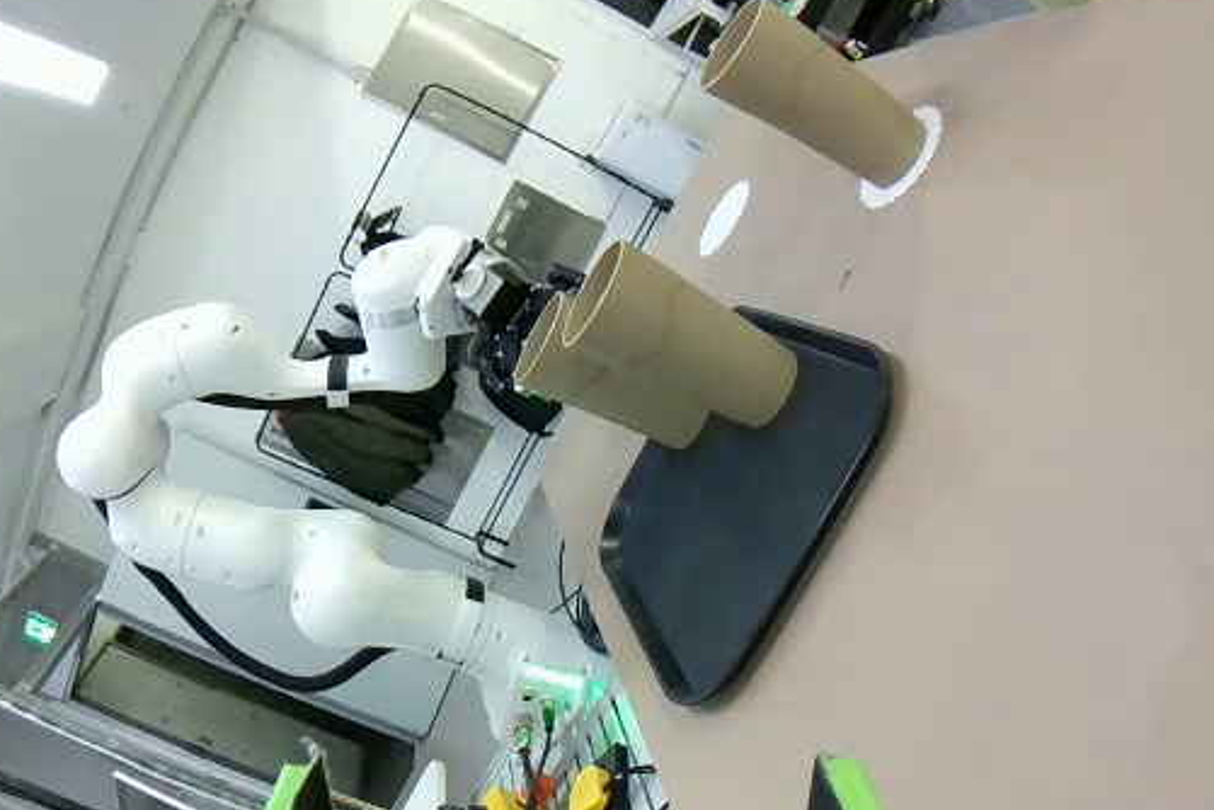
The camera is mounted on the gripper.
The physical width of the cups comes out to 7.4 centimetres.
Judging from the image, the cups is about 17.1 centimetres long.
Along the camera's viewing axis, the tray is 61.6 centimetres out.
